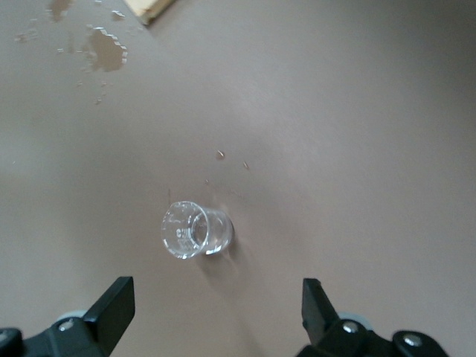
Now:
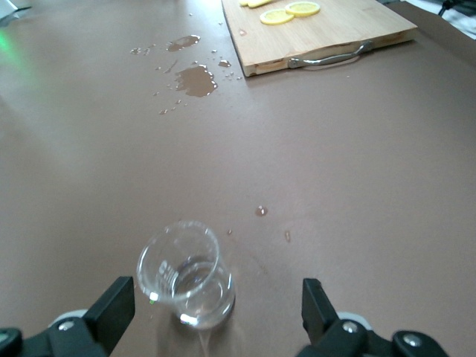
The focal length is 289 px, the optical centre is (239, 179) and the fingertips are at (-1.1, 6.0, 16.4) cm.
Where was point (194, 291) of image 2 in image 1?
[206, 236]
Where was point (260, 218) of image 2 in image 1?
[222, 160]
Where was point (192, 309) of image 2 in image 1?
[211, 243]
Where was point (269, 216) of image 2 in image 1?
[227, 156]
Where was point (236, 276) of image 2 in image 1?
[226, 209]
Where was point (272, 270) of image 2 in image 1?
[248, 195]
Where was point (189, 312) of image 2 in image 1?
[210, 246]
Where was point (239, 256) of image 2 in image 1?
[221, 195]
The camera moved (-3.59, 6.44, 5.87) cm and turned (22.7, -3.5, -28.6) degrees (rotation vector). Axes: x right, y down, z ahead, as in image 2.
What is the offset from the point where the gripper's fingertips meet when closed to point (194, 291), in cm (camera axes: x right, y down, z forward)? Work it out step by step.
In image 1: (206, 236)
Lens distortion: small
Without the rotation = (206, 236) rotated by (-22.7, 3.5, 28.6) degrees = (162, 342)
Shift in y = 342 - 291 = 51 px
Pixels from centre = 342 - 179 = 163 px
Depth = (focal length × move down - pixels from centre × move ahead) / shift = (289 × 6.44 - 163 × 5.87) / 51 = (1861.16 - 956.81) / 51 = 904.35 / 51 = 17.7 cm
Right of the camera = (x - centre x) × depth / focal length = (194 - 239) × 17.7 / 289 = -2.8 cm
Down from the camera = (y - centre y) × depth / focal length = (291 - 179) × 17.7 / 289 = 6.9 cm
Offset = (right, down, depth) - fingertips = (-2.8, 6.9, 17.7) - (-1.1, 6.0, 16.4) = (-1.7, 0.9, 1.3) cm
Is that point where the fingertips would close? maybe
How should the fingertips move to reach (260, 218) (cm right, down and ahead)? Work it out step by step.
In image 1: (222, 160)
Lens distortion: small
Without the rotation = (222, 160) rotated by (-22.7, 3.5, 28.6) degrees = (221, 271)
Shift in y = 271 - 218 = 53 px
Pixels from centre = 271 - 179 = 92 px
Depth = (focal length × move down - pixels from centre × move ahead) / shift = (289 × 6.44 - 92 × 5.87) / 53 = (1861.16 - 540.04) / 53 = 1321.12 / 53 = 24.9 cm
Right of the camera = (x - centre x) × depth / focal length = (260 - 239) × 24.9 / 289 = 1.8 cm
Down from the camera = (y - centre y) × depth / focal length = (218 - 179) × 24.9 / 289 = 3.4 cm
Offset = (right, down, depth) - fingertips = (1.8, 3.4, 24.9) - (-1.1, 6.0, 16.4) = (2.9, -2.6, 8.5) cm
Is that point where the fingertips would close? no
